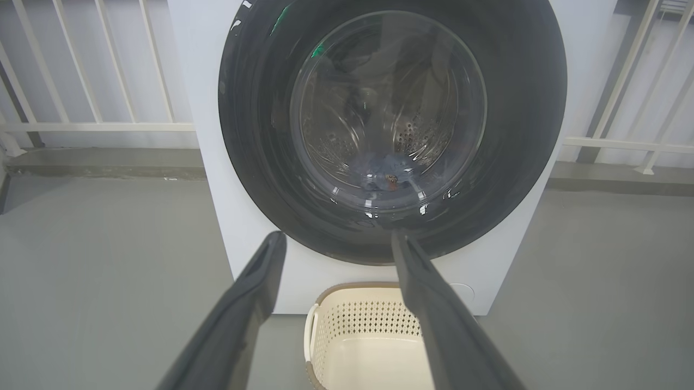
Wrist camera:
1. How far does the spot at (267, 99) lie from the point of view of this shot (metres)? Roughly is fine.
0.37 m
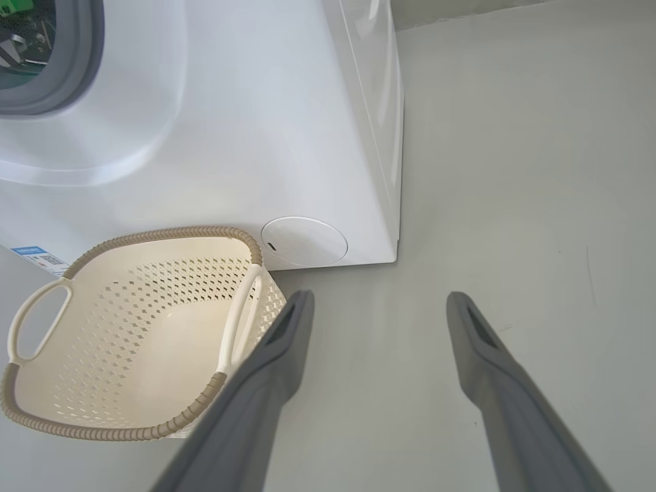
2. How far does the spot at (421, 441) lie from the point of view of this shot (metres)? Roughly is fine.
0.31 m
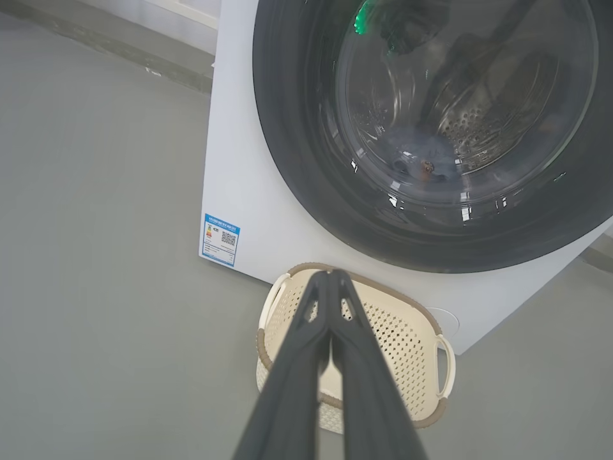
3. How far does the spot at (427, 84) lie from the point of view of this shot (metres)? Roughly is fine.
0.38 m
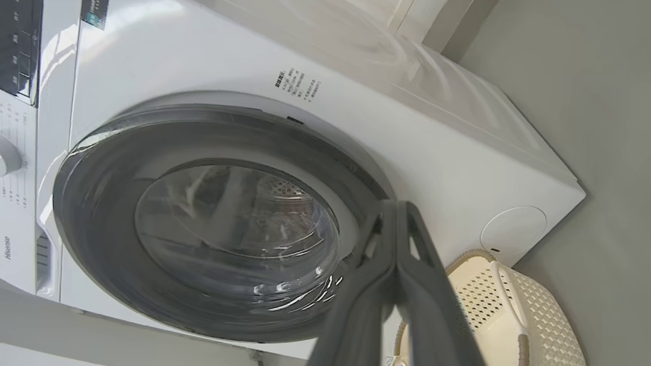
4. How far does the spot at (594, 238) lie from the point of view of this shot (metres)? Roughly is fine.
0.48 m
